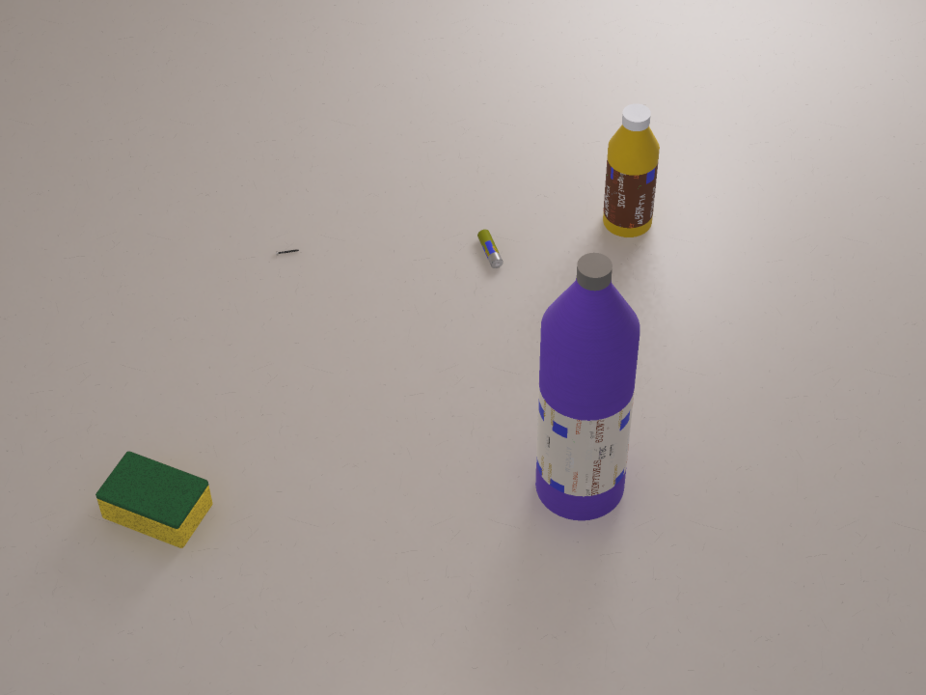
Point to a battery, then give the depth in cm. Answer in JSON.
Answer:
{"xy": [490, 248], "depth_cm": 184.6}

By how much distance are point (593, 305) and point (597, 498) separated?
249mm

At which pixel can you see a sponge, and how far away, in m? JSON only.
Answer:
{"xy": [154, 499], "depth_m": 1.593}

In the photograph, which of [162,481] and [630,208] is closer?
[162,481]

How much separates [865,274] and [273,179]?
0.686 m

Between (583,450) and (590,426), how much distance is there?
3.6 cm

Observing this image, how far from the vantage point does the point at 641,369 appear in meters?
1.745

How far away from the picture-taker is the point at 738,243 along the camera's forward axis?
6.123 feet

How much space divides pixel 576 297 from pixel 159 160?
730mm

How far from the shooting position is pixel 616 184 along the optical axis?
5.979ft

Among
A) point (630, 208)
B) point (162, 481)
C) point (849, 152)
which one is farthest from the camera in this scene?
point (849, 152)

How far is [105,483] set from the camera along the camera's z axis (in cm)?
160.6

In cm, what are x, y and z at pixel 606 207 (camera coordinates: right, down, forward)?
(16.1, -15.8, 186.4)

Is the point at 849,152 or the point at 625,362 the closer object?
the point at 625,362

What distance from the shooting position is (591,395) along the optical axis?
1.475 m

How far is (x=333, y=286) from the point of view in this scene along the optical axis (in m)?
1.830

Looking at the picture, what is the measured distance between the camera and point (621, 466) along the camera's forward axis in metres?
1.584

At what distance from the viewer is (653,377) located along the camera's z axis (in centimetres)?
173.7

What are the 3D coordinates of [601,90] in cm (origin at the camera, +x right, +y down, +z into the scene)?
(17.0, -31.7, 204.5)
